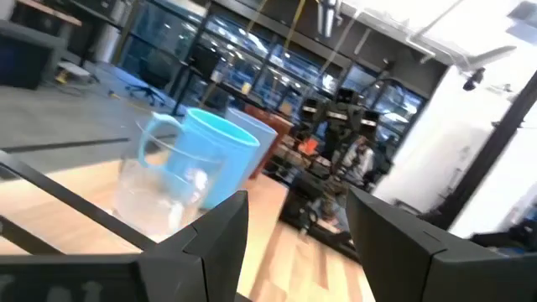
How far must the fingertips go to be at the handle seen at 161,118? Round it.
20 cm.
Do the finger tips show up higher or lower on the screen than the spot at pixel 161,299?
Higher.
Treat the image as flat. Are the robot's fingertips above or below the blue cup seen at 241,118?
Below.
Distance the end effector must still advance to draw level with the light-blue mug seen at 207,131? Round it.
15 cm.
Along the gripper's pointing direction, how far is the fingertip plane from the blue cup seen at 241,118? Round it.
26 cm.
